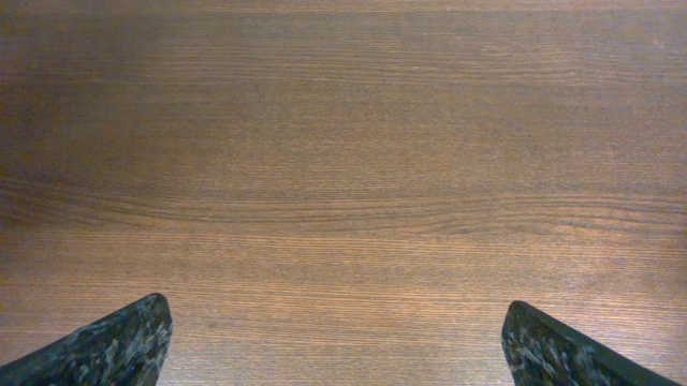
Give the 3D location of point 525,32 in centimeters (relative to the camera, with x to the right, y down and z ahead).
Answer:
(21.4, -19.1, 40.9)

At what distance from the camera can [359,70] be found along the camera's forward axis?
399 mm

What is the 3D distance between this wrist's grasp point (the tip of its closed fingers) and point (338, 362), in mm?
235

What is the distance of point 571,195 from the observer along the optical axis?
0.342m

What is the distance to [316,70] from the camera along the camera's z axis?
401 millimetres

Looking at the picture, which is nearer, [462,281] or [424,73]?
[462,281]

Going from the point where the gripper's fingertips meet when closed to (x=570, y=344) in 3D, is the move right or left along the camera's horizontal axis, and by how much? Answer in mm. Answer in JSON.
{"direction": "right", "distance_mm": 48}

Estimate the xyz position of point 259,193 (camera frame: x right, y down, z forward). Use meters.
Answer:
(-0.086, 0.000, 0.354)

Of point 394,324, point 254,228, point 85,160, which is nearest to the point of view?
point 394,324

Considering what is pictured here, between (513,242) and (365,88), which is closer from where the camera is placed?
(513,242)

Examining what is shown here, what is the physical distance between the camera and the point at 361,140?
0.370 m

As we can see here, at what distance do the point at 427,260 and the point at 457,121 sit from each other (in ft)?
0.502

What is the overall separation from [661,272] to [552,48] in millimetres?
260

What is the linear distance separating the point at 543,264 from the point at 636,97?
0.223m

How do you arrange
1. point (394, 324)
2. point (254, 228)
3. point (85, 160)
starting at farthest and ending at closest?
point (85, 160)
point (254, 228)
point (394, 324)

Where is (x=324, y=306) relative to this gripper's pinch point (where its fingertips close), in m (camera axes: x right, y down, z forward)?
(-0.017, 0.069, 0.222)

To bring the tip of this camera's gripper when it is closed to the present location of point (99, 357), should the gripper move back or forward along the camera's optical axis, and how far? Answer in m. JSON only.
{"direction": "back", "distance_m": 0.029}

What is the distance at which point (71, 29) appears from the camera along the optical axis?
43.5 centimetres

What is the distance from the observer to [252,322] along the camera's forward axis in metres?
0.314

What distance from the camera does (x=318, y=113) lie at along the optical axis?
382 mm

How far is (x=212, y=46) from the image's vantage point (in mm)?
418

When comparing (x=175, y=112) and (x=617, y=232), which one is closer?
(x=617, y=232)

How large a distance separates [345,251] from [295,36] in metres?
0.265

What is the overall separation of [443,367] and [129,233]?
32.3cm

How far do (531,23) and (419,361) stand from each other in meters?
0.401

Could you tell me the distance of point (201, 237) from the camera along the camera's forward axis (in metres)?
0.341

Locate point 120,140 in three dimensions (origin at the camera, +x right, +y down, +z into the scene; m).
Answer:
(-0.246, -0.058, 0.380)
